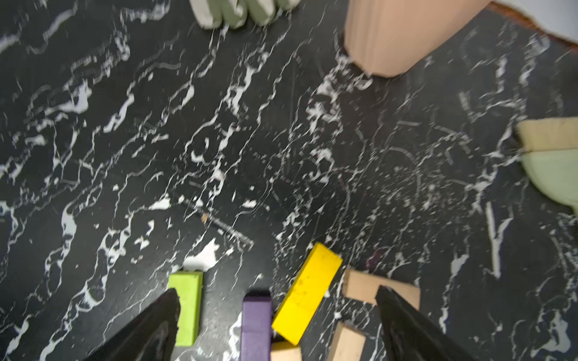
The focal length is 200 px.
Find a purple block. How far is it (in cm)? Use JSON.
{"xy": [257, 305], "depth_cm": 20.2}
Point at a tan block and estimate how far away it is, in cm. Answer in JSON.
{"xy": [362, 285], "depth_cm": 20.9}
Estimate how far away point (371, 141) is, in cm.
25.1
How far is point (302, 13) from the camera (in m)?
0.28
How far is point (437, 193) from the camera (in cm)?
24.4
